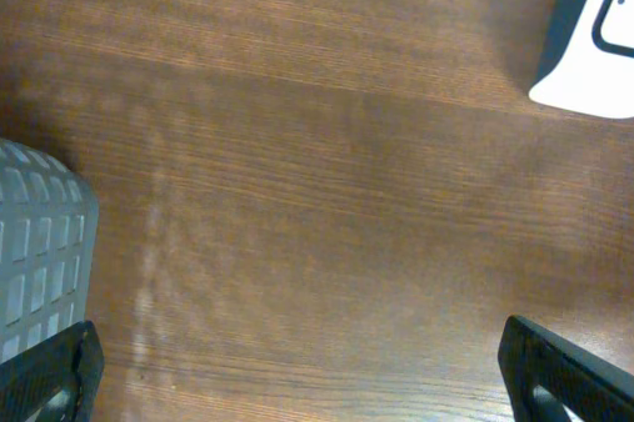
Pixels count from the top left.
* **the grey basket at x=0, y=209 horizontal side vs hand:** Left.
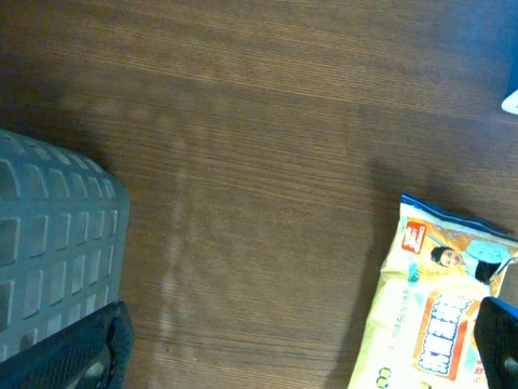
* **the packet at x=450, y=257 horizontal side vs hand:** Right.
